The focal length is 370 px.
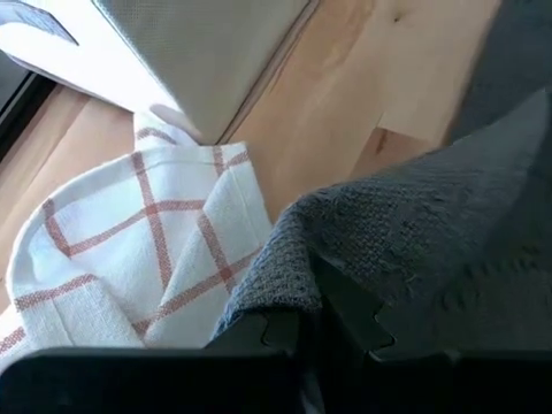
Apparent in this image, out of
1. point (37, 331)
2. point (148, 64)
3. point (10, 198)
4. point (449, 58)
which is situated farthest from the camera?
point (10, 198)

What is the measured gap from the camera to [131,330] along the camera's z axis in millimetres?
174

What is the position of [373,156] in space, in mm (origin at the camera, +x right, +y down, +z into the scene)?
(65, -33, 250)

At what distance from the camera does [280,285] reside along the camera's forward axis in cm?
8.2

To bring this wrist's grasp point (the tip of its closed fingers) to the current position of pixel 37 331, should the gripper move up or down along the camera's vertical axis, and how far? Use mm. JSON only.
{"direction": "down", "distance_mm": 35}

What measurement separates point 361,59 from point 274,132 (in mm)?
86

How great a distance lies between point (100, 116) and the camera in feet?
1.11

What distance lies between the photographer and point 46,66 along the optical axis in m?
0.32

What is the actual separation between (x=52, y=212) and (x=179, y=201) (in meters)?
0.07

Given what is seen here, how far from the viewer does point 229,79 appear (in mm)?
262

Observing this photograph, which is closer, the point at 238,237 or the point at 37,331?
the point at 37,331

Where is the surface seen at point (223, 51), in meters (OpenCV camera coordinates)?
(-0.034, -0.102, 0.243)

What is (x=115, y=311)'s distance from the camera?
0.18 meters

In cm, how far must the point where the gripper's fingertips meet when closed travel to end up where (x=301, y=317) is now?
3.9

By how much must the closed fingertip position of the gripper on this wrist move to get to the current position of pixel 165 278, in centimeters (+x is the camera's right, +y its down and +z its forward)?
(-6.7, 1.7, 8.3)

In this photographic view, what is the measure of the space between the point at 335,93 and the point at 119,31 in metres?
0.15

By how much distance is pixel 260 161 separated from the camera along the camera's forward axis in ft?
0.89

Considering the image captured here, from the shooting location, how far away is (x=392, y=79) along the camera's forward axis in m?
0.27

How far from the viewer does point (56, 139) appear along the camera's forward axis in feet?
1.14

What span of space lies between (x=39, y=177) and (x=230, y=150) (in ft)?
0.69

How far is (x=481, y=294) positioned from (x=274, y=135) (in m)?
0.17

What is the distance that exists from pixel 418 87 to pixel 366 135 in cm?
5.0

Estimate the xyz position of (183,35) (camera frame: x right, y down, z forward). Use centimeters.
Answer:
(-5.2, -9.6, 20.8)

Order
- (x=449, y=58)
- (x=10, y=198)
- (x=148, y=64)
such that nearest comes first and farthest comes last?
(x=148, y=64) → (x=449, y=58) → (x=10, y=198)

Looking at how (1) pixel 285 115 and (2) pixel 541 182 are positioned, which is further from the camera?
(1) pixel 285 115

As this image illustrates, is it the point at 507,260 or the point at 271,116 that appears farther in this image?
the point at 271,116

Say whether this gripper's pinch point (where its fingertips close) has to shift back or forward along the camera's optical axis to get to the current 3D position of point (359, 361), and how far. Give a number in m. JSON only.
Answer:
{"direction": "back", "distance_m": 0.049}
